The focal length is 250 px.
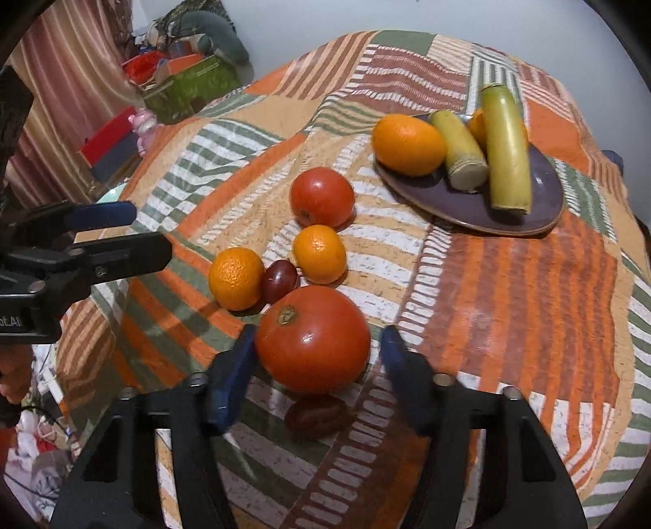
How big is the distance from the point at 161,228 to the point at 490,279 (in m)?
0.258

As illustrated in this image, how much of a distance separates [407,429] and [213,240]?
182 mm

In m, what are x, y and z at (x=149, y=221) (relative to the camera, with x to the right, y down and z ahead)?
(-0.198, -0.056, 0.243)

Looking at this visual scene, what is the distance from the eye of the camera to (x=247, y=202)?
212 millimetres

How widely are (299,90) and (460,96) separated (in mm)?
264

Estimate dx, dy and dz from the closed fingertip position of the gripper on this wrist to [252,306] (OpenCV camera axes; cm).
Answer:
(-4.0, -1.5, 1.8)

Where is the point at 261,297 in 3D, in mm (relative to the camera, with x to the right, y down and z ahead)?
(-34, 17, 148)

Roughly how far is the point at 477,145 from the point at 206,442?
249mm

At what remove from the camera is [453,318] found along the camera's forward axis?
11.9 centimetres

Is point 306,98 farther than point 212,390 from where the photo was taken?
Yes

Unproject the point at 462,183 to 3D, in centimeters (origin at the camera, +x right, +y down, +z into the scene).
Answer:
(11.6, -7.0, 17.0)

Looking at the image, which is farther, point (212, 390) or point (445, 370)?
point (445, 370)

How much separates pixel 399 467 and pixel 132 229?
1.079ft

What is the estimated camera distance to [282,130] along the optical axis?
28.4 centimetres

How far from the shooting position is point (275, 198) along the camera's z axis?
0.658 feet

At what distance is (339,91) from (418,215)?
27.8cm

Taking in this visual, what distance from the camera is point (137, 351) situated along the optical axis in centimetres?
11.8

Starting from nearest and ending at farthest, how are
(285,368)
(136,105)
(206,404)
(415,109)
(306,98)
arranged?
1. (206,404)
2. (285,368)
3. (415,109)
4. (306,98)
5. (136,105)

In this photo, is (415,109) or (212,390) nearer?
(212,390)

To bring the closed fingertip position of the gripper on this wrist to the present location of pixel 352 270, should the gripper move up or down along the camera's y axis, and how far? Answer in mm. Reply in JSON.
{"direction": "up", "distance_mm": 36}

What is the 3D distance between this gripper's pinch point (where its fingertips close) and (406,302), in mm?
51

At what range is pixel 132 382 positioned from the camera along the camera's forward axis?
106 millimetres

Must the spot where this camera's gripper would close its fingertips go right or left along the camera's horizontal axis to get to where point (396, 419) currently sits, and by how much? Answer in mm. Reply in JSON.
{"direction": "right", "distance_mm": 35}

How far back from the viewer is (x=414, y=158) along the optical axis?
0.544 ft

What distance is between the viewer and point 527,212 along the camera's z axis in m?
0.127

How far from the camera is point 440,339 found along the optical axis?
115mm

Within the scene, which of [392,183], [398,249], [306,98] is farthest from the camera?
[306,98]
